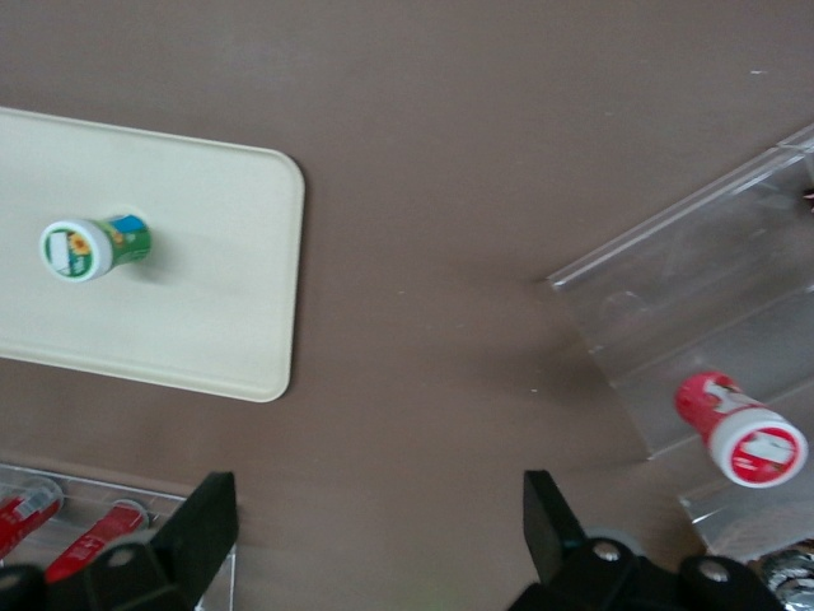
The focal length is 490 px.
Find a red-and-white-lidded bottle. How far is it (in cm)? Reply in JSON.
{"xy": [745, 432], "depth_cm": 33.0}
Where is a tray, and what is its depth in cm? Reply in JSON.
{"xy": [215, 307], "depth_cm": 51.7}
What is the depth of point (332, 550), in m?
0.603
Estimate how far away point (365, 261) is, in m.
0.492
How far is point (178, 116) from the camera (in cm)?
46.4
